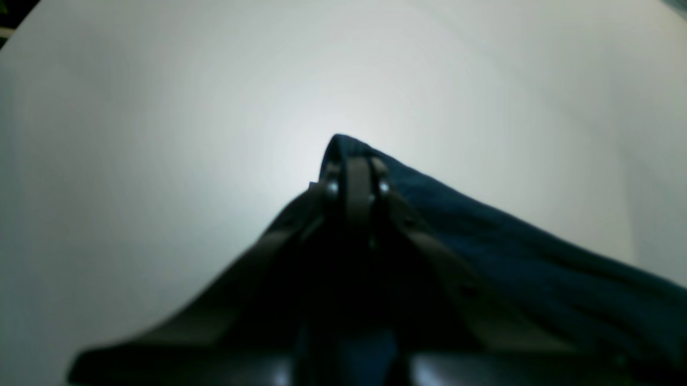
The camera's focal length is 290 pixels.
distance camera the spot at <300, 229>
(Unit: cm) 8.5 centimeters
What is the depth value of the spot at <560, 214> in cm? 22.0 centimeters
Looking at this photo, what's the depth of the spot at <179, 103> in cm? 23.2 centimeters
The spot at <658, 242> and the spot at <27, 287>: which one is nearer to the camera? the spot at <27, 287>
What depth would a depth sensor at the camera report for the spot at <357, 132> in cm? 23.7 centimeters
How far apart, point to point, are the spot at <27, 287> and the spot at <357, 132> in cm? 23.4 centimeters
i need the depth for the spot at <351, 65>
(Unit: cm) 26.5 centimeters
